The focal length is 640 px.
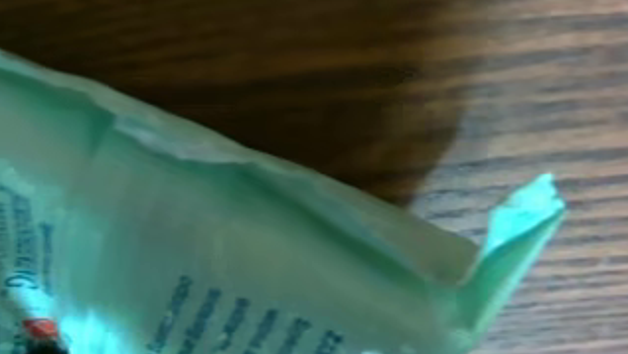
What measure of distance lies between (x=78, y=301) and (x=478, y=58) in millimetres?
58

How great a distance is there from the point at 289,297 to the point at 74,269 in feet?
0.086

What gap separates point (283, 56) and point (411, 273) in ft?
0.099

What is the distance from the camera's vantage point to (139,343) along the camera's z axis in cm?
7.8

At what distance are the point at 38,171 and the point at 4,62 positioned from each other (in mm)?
14

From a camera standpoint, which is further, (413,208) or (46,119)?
(413,208)

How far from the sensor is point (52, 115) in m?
0.071

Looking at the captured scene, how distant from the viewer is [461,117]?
0.087 m

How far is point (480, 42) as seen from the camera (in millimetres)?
81

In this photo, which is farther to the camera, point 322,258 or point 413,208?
point 413,208

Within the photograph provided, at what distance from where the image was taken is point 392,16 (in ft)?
0.255

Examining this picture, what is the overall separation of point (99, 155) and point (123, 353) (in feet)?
0.084

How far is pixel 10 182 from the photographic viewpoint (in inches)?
2.80

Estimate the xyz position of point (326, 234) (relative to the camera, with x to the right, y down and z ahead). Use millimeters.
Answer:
(1, 7, 75)

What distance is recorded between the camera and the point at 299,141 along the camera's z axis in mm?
88

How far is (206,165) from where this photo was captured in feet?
0.240

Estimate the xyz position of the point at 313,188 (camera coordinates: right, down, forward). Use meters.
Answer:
(0.000, 0.001, 0.077)

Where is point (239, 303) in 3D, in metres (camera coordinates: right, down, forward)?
(-0.009, 0.014, 0.073)

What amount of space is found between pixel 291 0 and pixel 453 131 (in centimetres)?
2.9

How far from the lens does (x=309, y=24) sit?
0.078m
